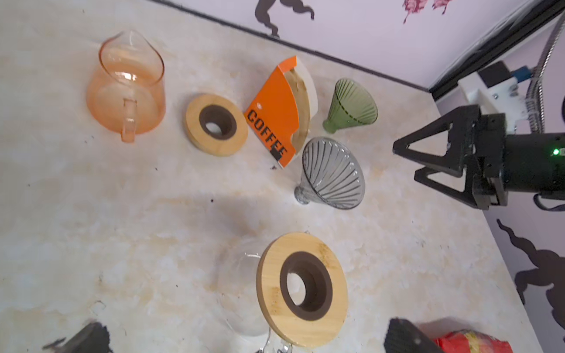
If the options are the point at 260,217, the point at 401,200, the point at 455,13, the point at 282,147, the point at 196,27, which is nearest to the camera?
the point at 260,217

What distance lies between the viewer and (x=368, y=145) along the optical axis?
653mm

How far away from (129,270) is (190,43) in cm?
37.5

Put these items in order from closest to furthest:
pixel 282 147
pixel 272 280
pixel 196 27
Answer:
pixel 272 280
pixel 282 147
pixel 196 27

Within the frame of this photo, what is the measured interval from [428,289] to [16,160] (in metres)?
0.651

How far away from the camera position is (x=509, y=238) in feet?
2.585

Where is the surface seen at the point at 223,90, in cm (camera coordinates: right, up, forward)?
(-10.6, 14.1, 50.3)

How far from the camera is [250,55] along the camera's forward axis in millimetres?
577

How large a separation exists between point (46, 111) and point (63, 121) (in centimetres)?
2.3

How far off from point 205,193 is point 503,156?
1.117 feet

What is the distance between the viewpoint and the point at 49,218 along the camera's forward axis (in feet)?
0.967

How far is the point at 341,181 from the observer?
45.7 centimetres

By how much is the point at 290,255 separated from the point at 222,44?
0.419 meters

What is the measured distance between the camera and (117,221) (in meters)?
0.331

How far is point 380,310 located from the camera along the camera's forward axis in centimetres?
48.5

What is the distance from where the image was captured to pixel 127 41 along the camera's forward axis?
0.348 m

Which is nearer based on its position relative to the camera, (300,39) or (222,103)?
(222,103)

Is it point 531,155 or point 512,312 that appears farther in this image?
point 512,312

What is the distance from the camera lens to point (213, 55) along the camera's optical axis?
52.6cm

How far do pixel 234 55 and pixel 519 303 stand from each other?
2.495 ft

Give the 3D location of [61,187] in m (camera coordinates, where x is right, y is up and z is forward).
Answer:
(-0.259, -0.012, 0.313)

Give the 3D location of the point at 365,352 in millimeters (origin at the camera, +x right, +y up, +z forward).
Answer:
(116, -236, 441)

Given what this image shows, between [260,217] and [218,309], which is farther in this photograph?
[260,217]
